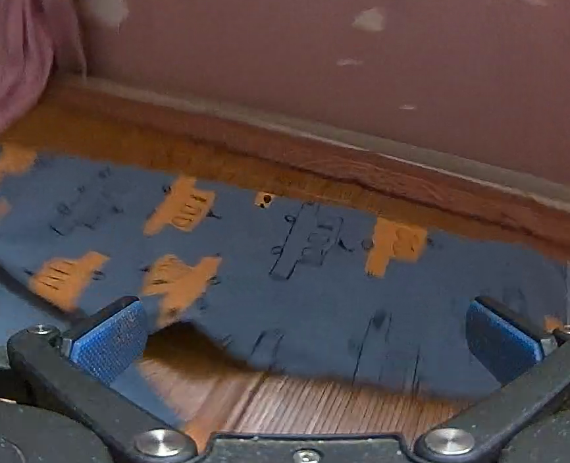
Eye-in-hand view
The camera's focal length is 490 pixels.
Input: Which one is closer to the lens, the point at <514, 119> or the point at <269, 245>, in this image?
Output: the point at <269, 245>
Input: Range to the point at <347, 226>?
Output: 39.9 cm
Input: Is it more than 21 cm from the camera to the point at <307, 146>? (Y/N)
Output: Y
